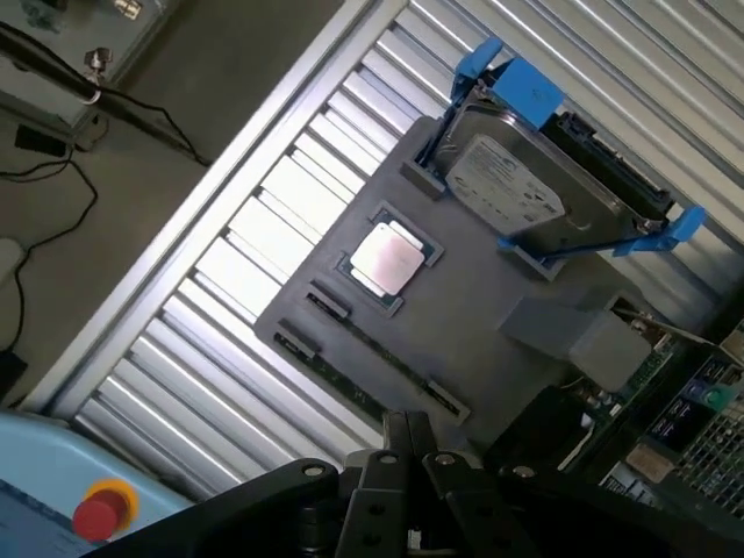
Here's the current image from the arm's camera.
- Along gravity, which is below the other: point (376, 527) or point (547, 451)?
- point (547, 451)
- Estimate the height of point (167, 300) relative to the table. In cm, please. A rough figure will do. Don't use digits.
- zero centimetres
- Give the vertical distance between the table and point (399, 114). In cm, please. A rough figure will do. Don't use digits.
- zero centimetres
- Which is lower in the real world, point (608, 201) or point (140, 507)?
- point (140, 507)
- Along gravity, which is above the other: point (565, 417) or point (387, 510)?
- point (387, 510)
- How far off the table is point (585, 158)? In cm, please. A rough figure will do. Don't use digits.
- sixteen centimetres
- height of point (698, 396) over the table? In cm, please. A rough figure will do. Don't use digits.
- four centimetres
